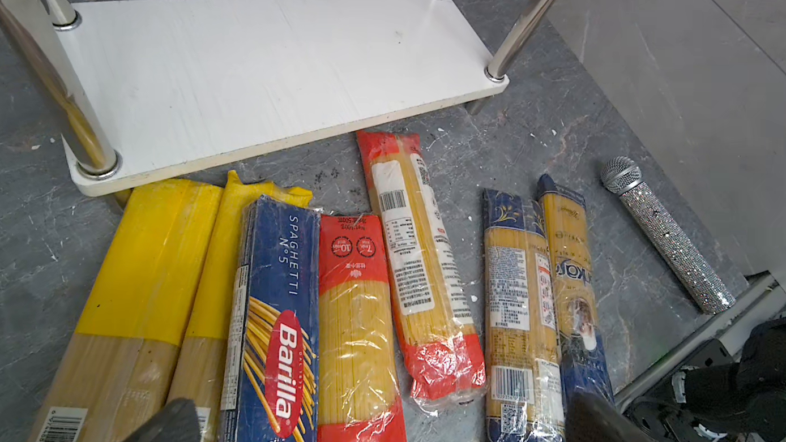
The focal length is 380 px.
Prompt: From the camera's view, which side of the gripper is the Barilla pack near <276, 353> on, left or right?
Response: Left

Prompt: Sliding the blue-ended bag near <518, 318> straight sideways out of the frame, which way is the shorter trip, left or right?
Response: Right

